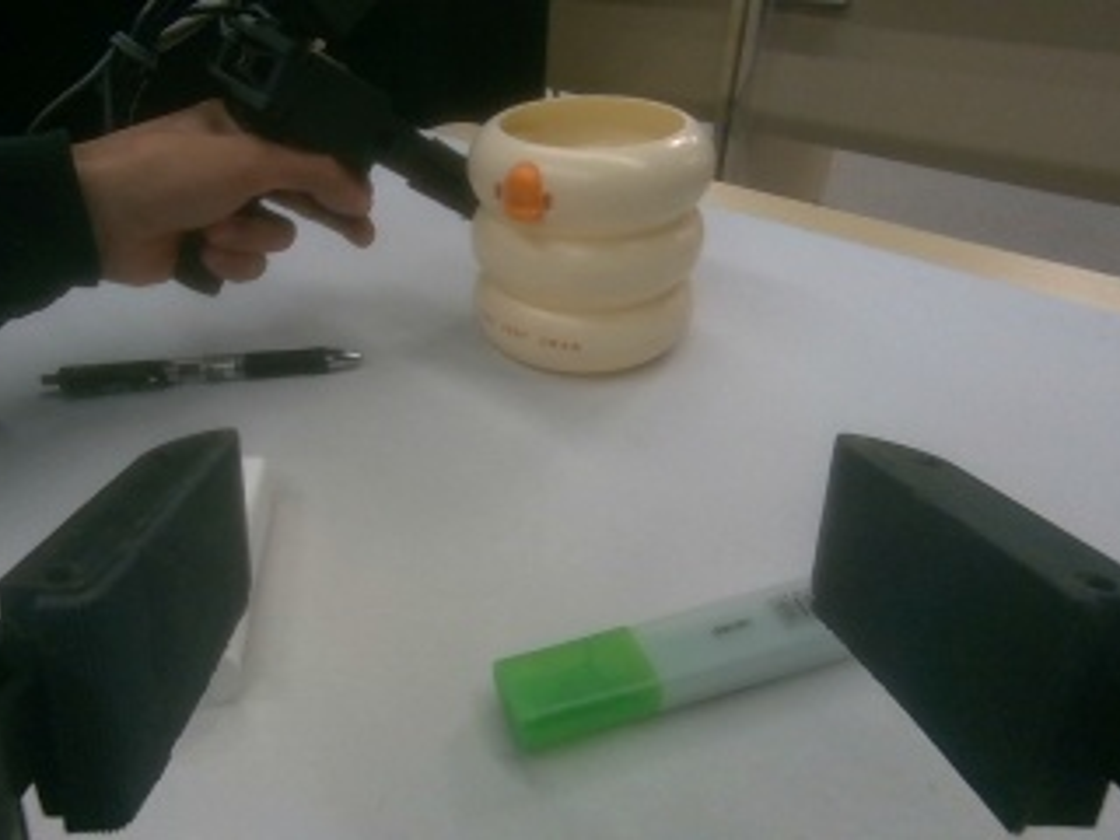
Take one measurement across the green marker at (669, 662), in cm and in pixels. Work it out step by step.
Real size ≈ 2.2 cm
Endpoints: (657, 622), (683, 705)
Size in the image = √((683 − 657)² + (705 − 622)²) = 87 px
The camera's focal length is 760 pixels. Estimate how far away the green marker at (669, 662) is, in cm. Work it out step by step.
Depth = focal length × real size ÷ size in the image = 760 × 2.2 ÷ 87 = 19.2 cm
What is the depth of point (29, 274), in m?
0.279
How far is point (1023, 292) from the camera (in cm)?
38.8
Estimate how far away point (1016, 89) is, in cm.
133.7
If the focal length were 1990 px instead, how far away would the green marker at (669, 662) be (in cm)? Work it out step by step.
Depth = focal length × real size ÷ size in the image = 1990 × 2.2 ÷ 87 = 50.3 cm
